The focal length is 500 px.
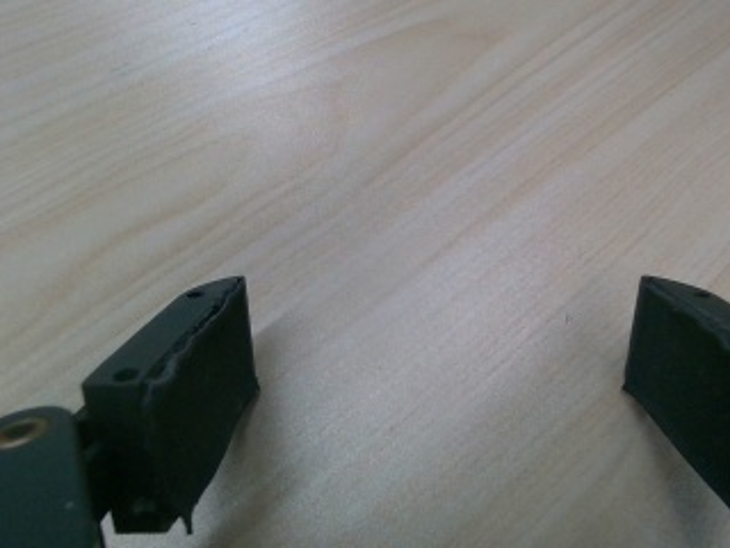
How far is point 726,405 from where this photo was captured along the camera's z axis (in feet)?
0.210

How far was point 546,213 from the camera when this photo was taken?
0.400ft

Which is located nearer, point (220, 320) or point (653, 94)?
point (220, 320)

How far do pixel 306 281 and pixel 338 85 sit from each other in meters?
0.066

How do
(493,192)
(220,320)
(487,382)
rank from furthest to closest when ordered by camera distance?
(493,192), (487,382), (220,320)

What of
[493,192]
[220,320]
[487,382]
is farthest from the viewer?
[493,192]

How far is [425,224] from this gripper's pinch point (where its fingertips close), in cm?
2.1

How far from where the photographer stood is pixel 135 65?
0.153 metres

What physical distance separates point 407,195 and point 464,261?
24mm

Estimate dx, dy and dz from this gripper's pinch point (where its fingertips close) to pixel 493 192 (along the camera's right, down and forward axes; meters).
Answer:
(0.017, -0.027, 0.014)

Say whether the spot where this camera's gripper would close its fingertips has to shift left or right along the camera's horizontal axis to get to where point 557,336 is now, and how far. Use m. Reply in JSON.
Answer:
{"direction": "right", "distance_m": 0.026}

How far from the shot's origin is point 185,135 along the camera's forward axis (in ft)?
0.454

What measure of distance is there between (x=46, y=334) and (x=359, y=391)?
0.070 meters

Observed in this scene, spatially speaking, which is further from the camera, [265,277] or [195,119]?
[195,119]

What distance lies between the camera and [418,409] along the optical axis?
10.0cm

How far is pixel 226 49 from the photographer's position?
15.6 centimetres

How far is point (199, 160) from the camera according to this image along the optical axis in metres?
0.134

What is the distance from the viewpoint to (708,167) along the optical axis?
0.127 m

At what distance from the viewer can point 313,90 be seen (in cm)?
14.6

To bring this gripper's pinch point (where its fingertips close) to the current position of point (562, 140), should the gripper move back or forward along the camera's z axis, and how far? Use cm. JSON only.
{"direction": "forward", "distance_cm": 2.2}

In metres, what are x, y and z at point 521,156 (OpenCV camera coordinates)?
(0.042, -0.032, 0.131)

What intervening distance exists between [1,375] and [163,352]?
66 mm

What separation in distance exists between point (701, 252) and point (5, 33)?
214mm

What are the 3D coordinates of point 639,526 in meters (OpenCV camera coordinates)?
(0.051, 0.047, 0.088)

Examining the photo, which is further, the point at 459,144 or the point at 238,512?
the point at 459,144

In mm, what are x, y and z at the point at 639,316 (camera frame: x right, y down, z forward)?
(48, 7, 84)
